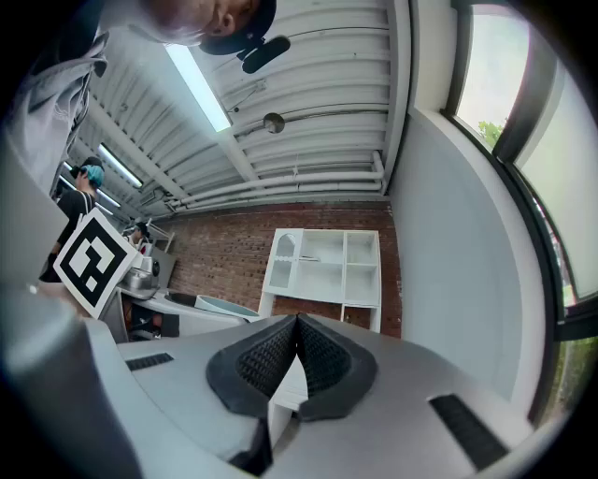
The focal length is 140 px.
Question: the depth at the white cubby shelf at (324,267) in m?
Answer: 1.27 meters

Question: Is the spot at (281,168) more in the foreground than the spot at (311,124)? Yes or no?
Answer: no

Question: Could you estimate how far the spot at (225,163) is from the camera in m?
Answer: 1.83 meters

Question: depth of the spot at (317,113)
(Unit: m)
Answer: 1.18 meters

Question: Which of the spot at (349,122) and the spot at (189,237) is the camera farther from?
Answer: the spot at (189,237)

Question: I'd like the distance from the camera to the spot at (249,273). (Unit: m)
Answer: 1.62 meters

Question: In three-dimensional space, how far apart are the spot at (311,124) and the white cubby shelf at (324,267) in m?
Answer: 1.50 meters

